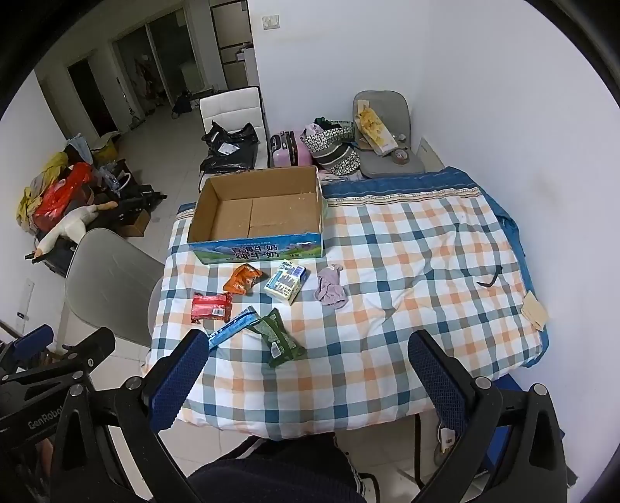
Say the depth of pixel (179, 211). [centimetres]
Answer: around 72.3 cm
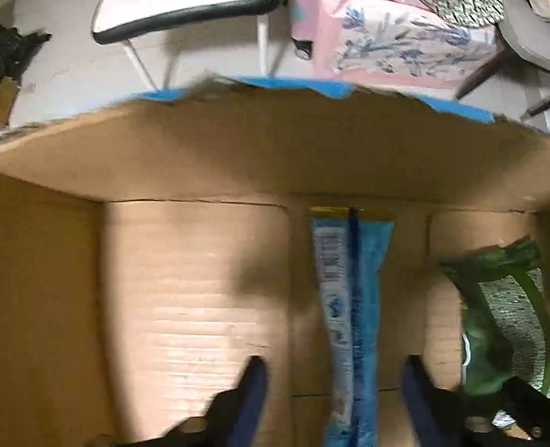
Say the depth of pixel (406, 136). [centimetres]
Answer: around 8.5 cm
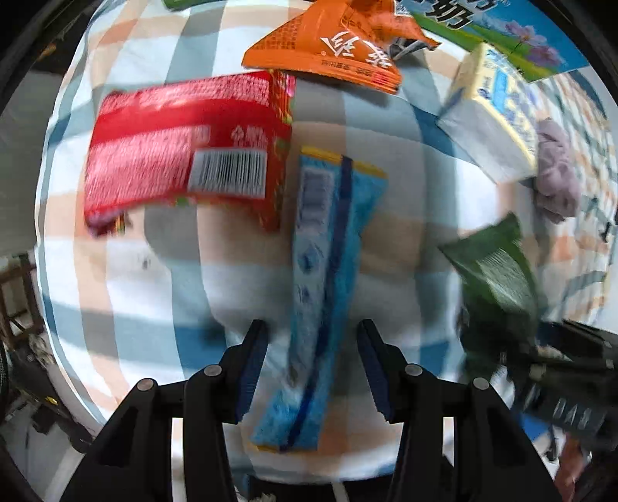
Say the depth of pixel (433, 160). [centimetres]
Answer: around 10.6 cm
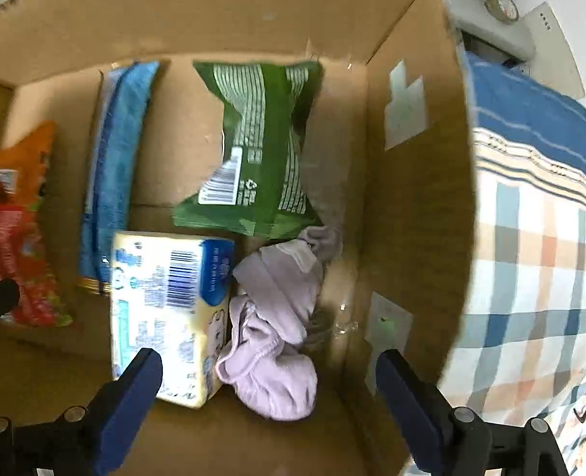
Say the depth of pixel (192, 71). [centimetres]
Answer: around 17.3 cm
